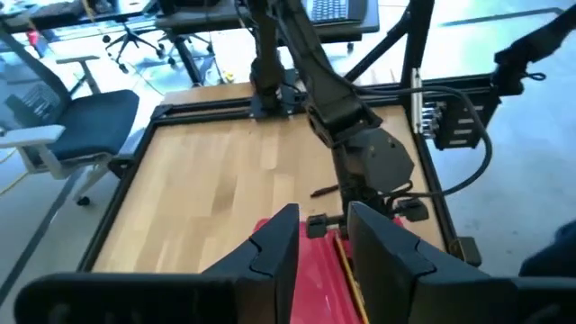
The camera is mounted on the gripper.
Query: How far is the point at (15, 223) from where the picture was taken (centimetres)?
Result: around 181.6 centimetres
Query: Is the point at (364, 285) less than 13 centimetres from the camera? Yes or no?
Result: yes
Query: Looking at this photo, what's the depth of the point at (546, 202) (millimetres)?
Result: around 1429 millimetres
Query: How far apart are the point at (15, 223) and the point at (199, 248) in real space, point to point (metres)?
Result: around 1.966 metres
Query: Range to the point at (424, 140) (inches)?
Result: around 27.5 inches
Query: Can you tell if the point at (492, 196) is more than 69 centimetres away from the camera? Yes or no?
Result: yes
